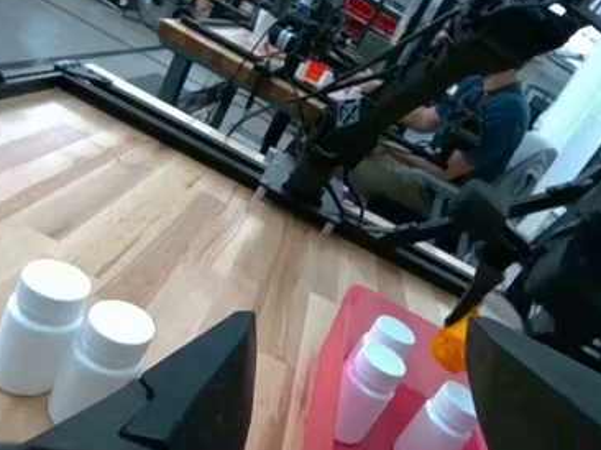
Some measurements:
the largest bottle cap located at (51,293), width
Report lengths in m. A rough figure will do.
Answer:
0.03 m, roughly.
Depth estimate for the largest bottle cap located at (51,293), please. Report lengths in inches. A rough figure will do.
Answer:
Maybe 11 in.
